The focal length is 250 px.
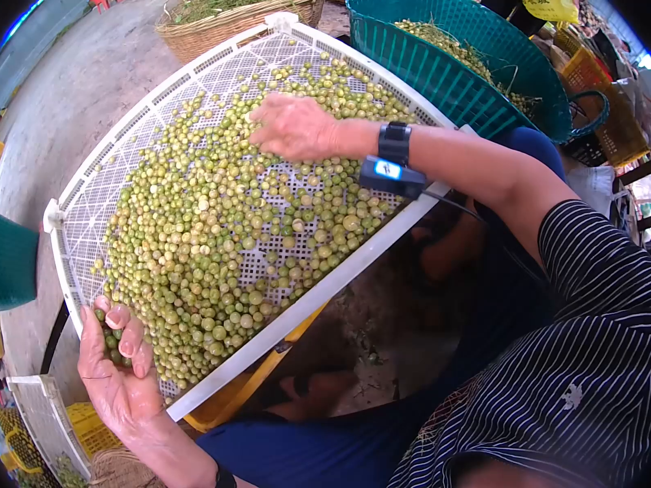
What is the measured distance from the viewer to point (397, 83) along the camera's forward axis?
1.281ft

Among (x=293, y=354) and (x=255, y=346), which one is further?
(x=293, y=354)

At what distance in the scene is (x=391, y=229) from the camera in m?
0.326

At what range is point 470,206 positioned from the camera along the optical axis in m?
0.410

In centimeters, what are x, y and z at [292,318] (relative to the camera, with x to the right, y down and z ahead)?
(-4.1, 9.2, 30.0)

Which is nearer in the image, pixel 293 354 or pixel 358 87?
pixel 358 87

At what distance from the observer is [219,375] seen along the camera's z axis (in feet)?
0.934

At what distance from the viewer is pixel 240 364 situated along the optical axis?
0.291m

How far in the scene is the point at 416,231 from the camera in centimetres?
65.5

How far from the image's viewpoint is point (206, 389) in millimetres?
276

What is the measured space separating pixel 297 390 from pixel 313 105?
1.943ft

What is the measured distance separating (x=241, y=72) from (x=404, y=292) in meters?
0.685

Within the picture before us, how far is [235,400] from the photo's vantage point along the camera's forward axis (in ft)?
1.064

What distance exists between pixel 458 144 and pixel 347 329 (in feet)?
1.756

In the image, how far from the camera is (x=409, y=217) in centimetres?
32.5

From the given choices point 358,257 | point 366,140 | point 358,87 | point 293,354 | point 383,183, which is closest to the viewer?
point 383,183

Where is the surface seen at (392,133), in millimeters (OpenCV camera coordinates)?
(75, -126, 258)

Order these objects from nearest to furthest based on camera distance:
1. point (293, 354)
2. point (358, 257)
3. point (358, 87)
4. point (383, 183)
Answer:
1. point (383, 183)
2. point (358, 257)
3. point (358, 87)
4. point (293, 354)

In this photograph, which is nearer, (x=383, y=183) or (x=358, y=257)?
(x=383, y=183)

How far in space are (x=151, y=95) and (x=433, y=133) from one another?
1.905 ft

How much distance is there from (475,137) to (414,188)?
97 mm

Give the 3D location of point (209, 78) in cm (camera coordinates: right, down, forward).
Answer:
(-26.0, -38.2, 43.4)

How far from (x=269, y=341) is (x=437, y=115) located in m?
0.459
